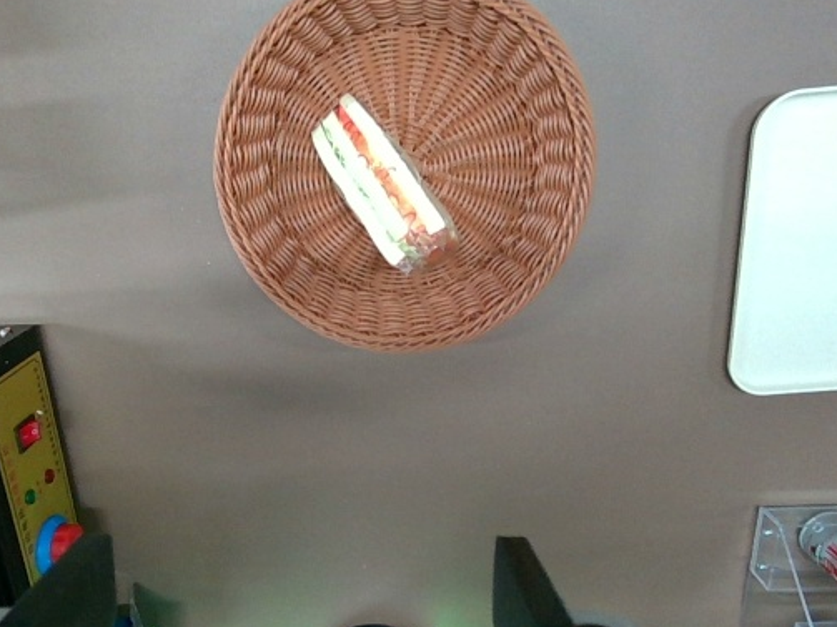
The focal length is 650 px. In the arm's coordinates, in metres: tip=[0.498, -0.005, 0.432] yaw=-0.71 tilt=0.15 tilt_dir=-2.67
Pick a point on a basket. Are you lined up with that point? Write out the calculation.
Basket: pixel (443, 52)
Where the gripper would land: (367, 255)
Offset right in the image ≈ 0.061 m
Offset up in the image ≈ 0.162 m
Image right, in the arm's axes = (cos(yaw), sin(yaw)) = (cos(-0.71), sin(-0.71)) = (0.758, -0.652)
Image up, in the arm's axes = (-sin(yaw), cos(yaw)) = (0.652, 0.758)
Move = offset right × image right + offset up × image up = 0.061 × (0.758, -0.652) + 0.162 × (0.652, 0.758) = (0.152, 0.083) m
Target = tip + move = (0.498, -0.005) + (0.152, 0.083) = (0.650, 0.078) m
Distance to move = √(0.152² + 0.083²) = 0.173 m
Lined up (within 0.02 m)? 0.173 ≥ 0.02, so no
